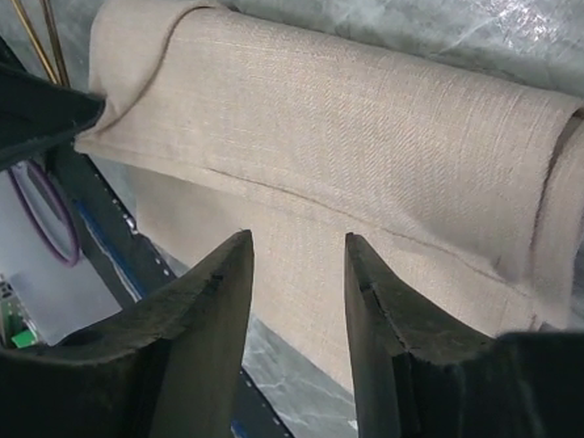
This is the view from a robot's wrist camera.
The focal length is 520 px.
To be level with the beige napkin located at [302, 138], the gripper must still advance 6.0 centimeters.
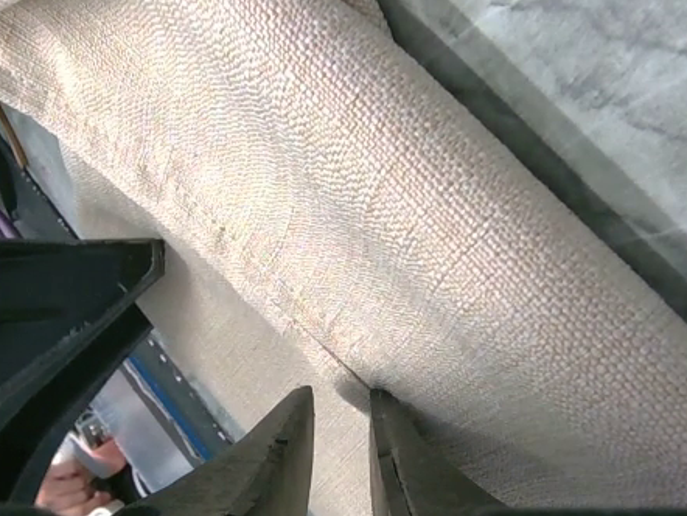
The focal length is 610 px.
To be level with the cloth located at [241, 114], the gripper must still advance 1.9 centimeters.
